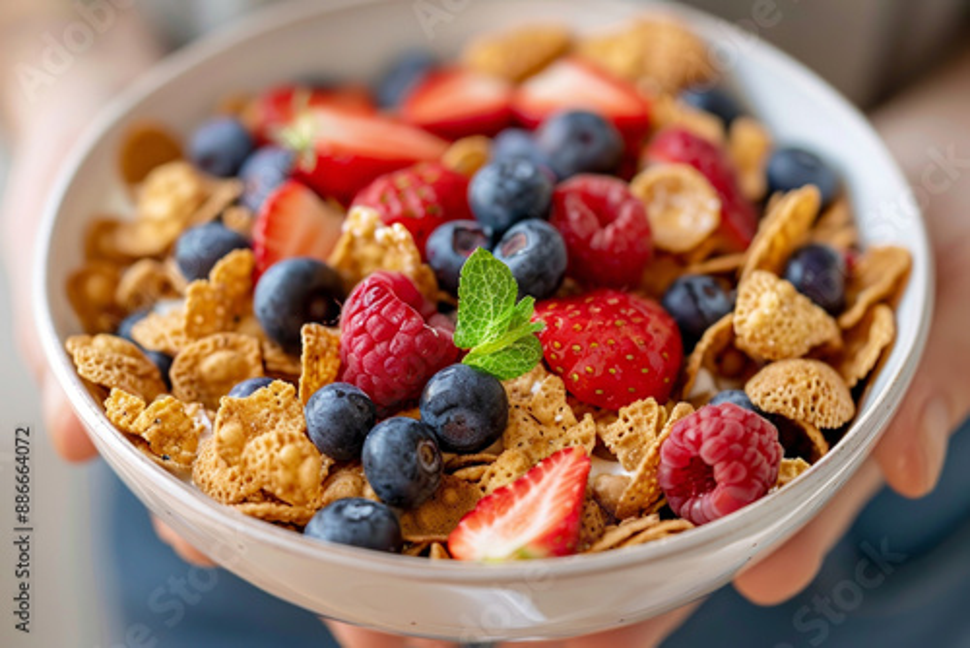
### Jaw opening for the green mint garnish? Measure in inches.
0.6

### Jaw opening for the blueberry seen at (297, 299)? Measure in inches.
0.7

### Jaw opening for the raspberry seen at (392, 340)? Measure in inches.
0.8

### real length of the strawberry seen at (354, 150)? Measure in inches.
1.3

